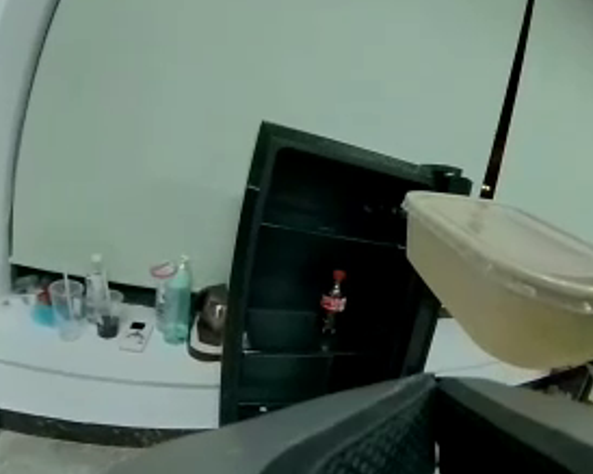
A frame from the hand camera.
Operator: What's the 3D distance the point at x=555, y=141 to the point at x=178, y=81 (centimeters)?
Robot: 175.1 cm.
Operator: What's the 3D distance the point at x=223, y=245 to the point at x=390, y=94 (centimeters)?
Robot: 80.1 cm.
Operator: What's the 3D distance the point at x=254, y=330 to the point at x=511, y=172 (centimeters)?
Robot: 130.6 cm.
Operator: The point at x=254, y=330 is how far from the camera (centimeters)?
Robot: 93.3 cm.
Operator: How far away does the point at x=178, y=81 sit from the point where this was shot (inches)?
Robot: 39.7 in.
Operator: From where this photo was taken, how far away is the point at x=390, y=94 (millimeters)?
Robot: 1125 mm.
